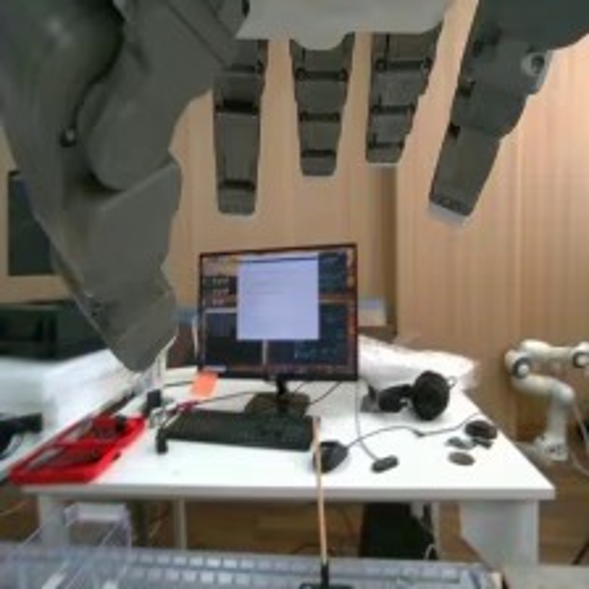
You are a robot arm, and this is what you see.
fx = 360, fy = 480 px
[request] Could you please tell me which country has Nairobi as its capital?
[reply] Kenya
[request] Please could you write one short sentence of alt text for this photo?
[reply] A grey robotic hand hangs open in front of a cluttered white desk in a wood-panelled room.
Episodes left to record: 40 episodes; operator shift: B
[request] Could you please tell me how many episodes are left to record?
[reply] 40 episodes
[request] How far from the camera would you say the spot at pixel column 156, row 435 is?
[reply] approx. 95.1 centimetres
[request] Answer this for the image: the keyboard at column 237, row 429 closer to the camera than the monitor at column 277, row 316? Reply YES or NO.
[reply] YES
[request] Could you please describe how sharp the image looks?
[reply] Slightly soft and low-resolution
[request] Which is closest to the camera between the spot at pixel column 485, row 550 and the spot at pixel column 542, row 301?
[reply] the spot at pixel column 485, row 550
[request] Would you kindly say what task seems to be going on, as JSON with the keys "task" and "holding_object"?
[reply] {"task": "unclear; the robot hand is held open above the work area", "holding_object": false}
